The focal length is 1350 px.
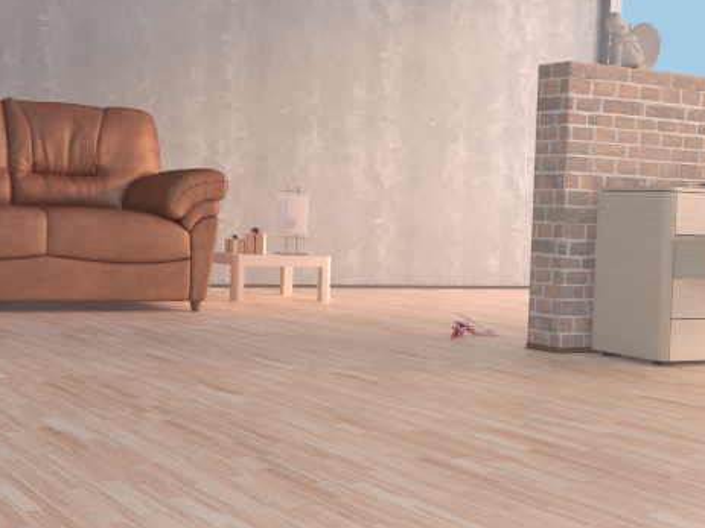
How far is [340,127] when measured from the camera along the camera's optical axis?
8465mm

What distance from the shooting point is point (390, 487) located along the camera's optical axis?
2404 mm

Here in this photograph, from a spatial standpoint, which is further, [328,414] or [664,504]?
[328,414]

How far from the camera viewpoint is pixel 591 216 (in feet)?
16.0

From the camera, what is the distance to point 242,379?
3.87 metres

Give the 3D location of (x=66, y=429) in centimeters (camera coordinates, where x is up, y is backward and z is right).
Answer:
(-35, -295, -60)

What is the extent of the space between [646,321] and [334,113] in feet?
13.8

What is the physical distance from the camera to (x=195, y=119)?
8047mm

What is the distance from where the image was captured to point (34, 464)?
2.55 m

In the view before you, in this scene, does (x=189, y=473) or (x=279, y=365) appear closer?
(x=189, y=473)

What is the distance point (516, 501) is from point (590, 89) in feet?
9.23

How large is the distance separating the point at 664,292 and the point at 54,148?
10.9 feet

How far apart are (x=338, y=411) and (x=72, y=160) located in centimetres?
374

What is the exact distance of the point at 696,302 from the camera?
14.9 ft

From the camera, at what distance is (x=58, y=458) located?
2.62 m

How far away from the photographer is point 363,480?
247 centimetres

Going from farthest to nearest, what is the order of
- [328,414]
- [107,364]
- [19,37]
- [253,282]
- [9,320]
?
[253,282] → [19,37] → [9,320] → [107,364] → [328,414]

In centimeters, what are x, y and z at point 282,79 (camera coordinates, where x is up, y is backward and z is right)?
(111, -828, -42)

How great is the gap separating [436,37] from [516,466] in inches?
252

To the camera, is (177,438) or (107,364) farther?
(107,364)

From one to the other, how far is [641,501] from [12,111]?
493cm

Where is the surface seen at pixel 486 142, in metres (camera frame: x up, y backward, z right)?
(0.81, -8.96, 0.89)

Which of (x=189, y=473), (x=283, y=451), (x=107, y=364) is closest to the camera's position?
(x=189, y=473)
